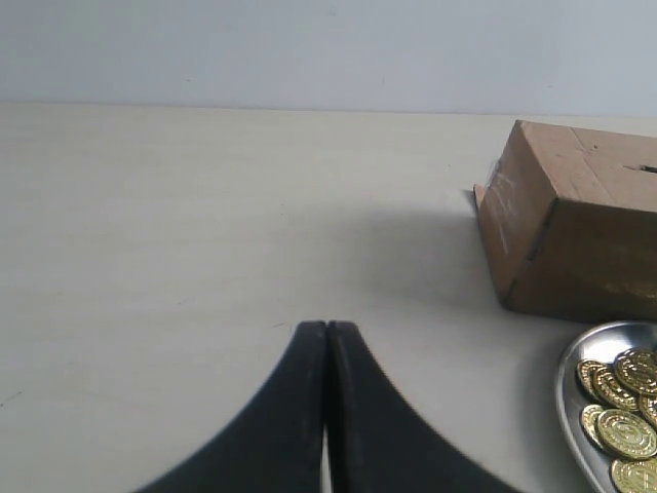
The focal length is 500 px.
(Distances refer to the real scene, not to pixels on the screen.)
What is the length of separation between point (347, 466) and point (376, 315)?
1.021ft

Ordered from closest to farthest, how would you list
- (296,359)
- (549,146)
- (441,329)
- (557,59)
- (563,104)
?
(296,359), (441,329), (549,146), (557,59), (563,104)

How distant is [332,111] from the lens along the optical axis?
0.69 m

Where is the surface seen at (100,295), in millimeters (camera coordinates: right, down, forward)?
(-161, 51, 363)

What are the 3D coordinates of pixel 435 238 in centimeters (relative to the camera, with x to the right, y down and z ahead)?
(10.0, 1.4, 46.2)

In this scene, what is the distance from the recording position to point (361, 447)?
0.07m

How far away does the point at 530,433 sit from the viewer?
0.30 metres

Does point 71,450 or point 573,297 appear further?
point 573,297

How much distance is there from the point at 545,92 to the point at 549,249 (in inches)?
18.11

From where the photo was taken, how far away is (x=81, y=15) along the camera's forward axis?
56.5 cm

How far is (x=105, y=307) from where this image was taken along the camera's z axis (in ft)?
1.16

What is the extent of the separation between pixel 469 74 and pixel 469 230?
304mm

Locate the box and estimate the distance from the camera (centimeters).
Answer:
[575,220], 33.8 centimeters

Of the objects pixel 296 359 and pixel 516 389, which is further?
pixel 516 389

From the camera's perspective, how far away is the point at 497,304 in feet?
1.30

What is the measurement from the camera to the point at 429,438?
0.07 metres

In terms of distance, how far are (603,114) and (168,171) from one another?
0.64 meters

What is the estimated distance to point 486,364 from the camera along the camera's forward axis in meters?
0.35
